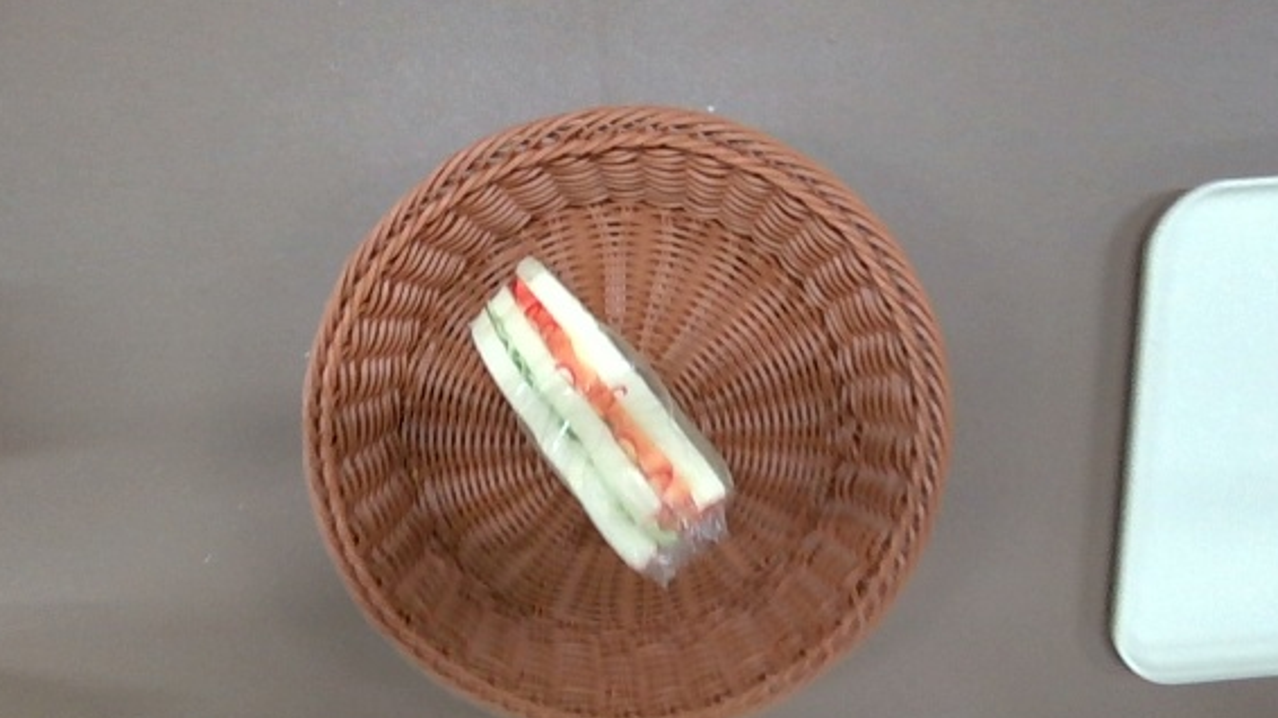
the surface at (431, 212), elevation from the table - 61 millimeters.
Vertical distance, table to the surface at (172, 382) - 0 millimeters.
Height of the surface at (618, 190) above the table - 25 millimeters.
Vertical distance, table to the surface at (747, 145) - 59 millimeters.
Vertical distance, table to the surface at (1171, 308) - 0 millimeters.
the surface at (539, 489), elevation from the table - 17 millimeters.
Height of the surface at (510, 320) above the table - 47 millimeters.
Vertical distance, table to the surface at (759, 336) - 17 millimeters.
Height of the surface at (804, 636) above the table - 46 millimeters.
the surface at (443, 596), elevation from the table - 29 millimeters.
